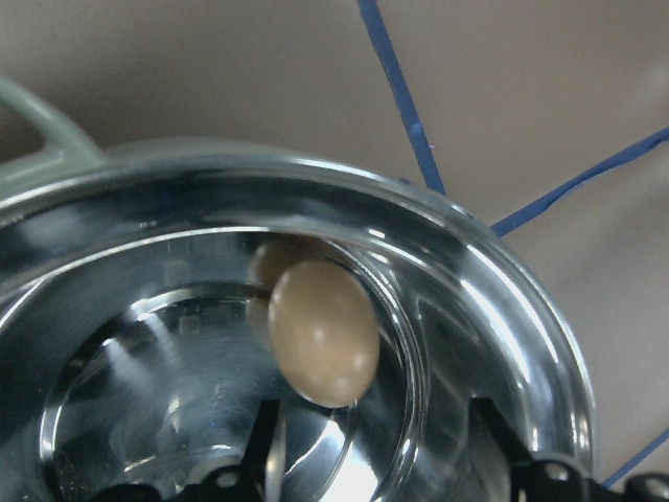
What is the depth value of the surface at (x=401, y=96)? 254 mm.
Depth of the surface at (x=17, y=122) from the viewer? 200 mm.
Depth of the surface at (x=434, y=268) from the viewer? 172 mm.
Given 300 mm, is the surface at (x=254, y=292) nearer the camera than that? Yes.
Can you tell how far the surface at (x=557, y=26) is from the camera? 282 mm.
